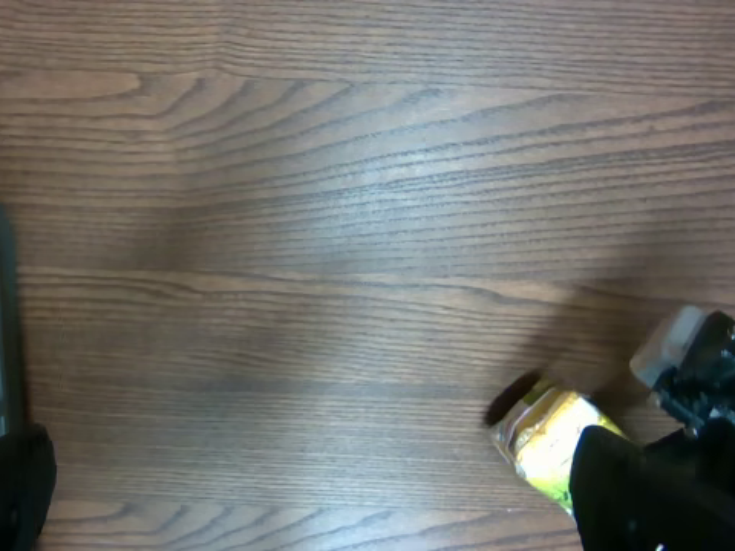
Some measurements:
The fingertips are 229 mm off the tabletop.
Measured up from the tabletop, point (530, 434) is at 37 mm.
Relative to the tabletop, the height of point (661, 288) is 0 mm.
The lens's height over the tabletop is 319 mm.
